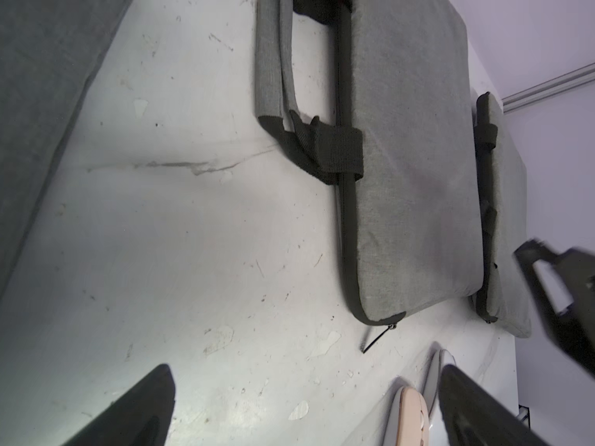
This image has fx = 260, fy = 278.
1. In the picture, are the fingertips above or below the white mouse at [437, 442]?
Above
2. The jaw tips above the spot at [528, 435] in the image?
Yes
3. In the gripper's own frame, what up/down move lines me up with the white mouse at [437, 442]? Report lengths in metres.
Down 0.245 m
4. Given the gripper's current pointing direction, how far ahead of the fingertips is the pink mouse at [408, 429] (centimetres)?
Around 7.7 cm
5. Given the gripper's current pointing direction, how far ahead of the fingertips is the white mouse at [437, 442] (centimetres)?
Around 10.0 cm
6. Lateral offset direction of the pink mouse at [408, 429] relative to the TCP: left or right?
Right
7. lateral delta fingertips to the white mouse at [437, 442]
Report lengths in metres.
Right 0.142 m
